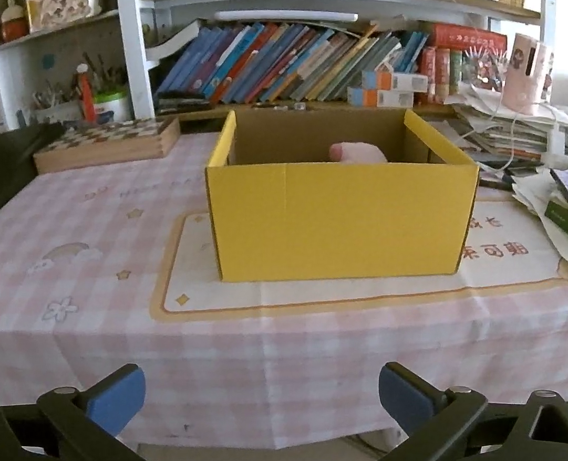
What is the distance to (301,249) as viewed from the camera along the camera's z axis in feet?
1.152

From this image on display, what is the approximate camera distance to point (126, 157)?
0.685 metres

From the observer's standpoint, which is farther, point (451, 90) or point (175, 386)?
point (451, 90)

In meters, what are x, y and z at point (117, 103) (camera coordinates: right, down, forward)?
(-0.389, -0.311, 0.844)

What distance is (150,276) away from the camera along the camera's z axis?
0.383 meters

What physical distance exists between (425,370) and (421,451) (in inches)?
12.64

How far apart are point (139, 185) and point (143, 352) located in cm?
33.8

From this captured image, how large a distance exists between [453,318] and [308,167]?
18.3 cm

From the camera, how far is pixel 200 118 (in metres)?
0.820

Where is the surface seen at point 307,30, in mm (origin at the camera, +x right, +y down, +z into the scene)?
(57, -450, 800)

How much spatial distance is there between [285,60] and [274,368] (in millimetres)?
713

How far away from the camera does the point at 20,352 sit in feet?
1.055

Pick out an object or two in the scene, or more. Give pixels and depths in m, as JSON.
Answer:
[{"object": "wooden chessboard box", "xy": [106, 144], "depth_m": 0.672}, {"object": "pink checked cloth", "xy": [51, 236], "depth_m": 0.464}, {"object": "yellow cardboard box", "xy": [340, 220], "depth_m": 0.336}]

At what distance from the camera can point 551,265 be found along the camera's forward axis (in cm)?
38.1

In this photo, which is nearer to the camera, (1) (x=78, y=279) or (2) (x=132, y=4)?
(1) (x=78, y=279)

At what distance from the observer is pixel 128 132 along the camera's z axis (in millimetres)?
703

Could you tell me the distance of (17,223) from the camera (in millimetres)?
505

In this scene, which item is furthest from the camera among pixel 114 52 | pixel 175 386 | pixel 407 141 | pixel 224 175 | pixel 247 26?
pixel 114 52
